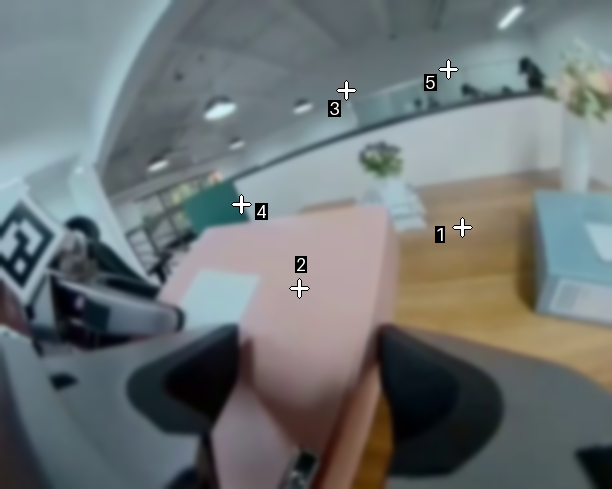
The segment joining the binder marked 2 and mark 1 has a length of 0.39 m.
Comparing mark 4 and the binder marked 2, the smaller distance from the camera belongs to the binder marked 2.
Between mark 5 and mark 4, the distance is 5.95 m.
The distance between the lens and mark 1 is 0.33 m.
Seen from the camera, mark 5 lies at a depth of 3.21 m.
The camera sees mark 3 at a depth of 4.46 m.
